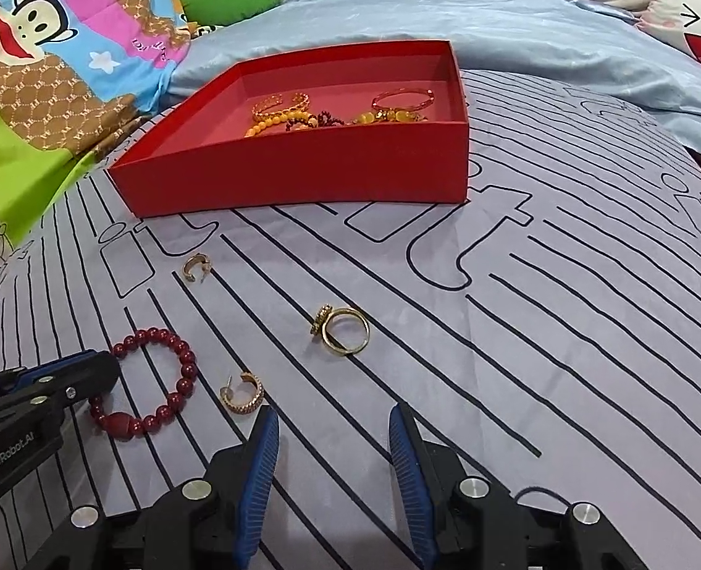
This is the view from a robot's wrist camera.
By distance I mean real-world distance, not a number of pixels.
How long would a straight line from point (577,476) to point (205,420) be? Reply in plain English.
roughly 147 mm
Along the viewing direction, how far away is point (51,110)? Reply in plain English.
It's 400 mm away.
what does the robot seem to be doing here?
putting jewelry away in a box
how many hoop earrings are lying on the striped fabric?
two earrings
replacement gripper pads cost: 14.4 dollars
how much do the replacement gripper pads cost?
they cost 14.4 dollars.
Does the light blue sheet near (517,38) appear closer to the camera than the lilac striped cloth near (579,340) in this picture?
No
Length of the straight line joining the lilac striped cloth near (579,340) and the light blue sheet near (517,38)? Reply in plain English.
Around 480 mm.
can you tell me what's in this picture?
a robot gripper is over a striped bed cover with a ring, two earrings and a dark red bead bracelet on it, in front of an open red box holding more jewelry.
